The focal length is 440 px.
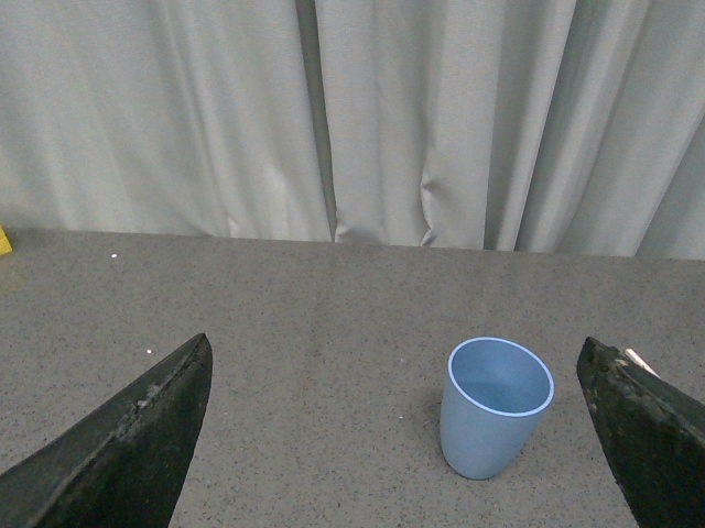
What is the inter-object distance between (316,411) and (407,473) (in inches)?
3.96

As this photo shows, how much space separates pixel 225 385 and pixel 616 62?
0.604 metres

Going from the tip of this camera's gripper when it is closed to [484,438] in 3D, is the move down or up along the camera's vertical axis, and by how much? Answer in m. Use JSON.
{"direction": "down", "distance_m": 0.107}

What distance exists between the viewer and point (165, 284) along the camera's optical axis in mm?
577

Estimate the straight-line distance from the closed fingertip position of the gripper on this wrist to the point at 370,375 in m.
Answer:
0.373

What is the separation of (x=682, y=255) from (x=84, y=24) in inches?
36.00

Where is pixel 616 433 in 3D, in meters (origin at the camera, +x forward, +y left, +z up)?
(0.084, -0.051, -0.031)

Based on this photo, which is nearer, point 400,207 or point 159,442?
point 159,442

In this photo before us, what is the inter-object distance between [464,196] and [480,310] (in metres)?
0.167

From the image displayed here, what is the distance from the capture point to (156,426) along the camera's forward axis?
7.5cm

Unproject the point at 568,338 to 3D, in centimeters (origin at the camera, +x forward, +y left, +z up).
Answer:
(54.0, -26.8, -8.4)

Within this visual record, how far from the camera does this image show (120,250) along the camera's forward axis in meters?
0.641

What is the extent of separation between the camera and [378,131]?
587 millimetres

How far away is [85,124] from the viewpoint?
57.5 cm

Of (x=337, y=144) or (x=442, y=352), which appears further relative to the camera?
(x=337, y=144)

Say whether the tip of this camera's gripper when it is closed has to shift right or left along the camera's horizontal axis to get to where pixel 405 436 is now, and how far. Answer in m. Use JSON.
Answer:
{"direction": "right", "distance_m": 0.039}

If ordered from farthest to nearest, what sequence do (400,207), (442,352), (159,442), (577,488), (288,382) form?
(400,207), (442,352), (288,382), (577,488), (159,442)

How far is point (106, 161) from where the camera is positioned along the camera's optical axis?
60.5cm

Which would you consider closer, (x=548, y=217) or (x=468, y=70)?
(x=468, y=70)

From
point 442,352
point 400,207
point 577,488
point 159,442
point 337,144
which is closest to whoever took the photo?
point 159,442

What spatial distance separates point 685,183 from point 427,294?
0.438 metres

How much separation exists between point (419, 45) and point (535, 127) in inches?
7.50

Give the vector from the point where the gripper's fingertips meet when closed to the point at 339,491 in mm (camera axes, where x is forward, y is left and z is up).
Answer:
(259, 20, -164)

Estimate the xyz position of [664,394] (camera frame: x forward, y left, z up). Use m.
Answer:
(0.076, -0.055, -0.022)

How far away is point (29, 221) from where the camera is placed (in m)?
0.669

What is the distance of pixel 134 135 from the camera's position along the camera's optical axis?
0.582m

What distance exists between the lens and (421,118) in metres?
0.586
